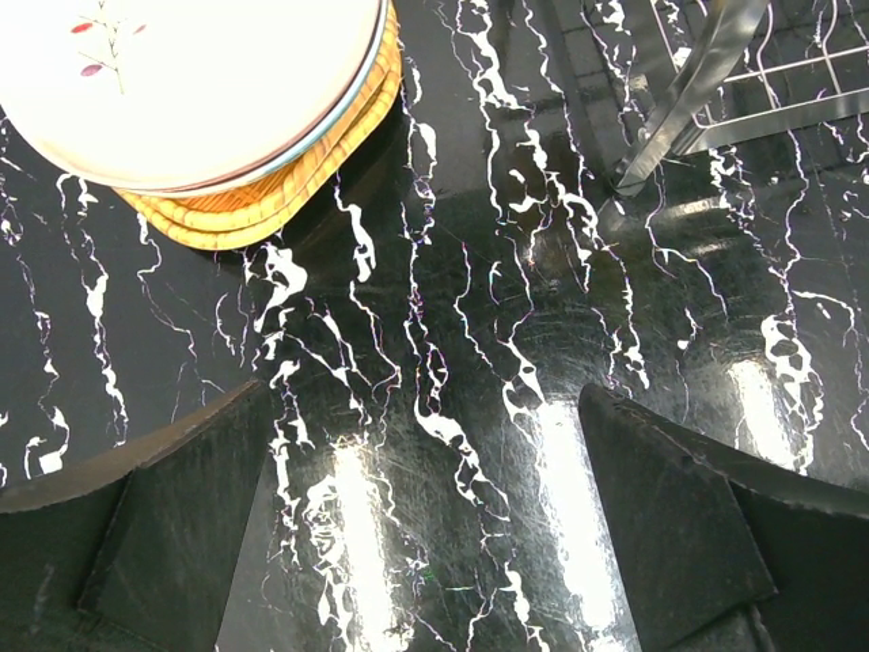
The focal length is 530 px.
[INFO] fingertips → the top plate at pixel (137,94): 0.239m
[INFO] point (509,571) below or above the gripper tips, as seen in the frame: below
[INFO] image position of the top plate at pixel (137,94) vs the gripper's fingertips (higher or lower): higher
